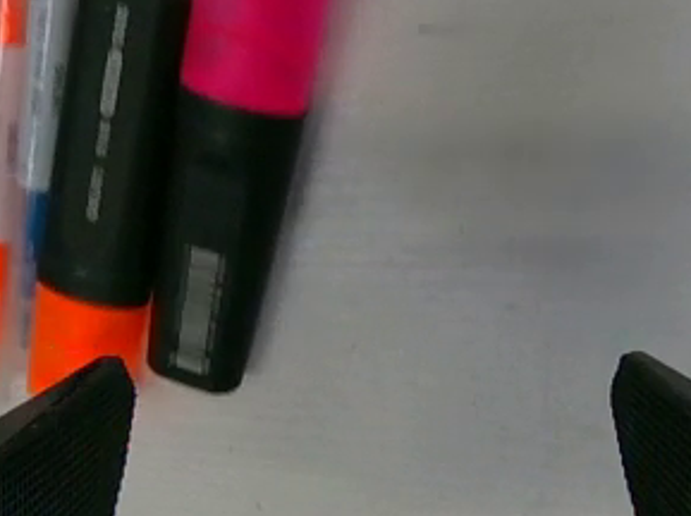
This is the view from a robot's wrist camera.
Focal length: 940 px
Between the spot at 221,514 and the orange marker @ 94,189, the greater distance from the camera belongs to the spot at 221,514.
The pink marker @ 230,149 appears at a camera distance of 19.5 cm.
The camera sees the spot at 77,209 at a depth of 21.0 cm.
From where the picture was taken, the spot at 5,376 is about 24.8 cm away.
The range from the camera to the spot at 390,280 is 21.4 cm.
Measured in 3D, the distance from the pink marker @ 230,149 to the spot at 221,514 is 10.7 cm.
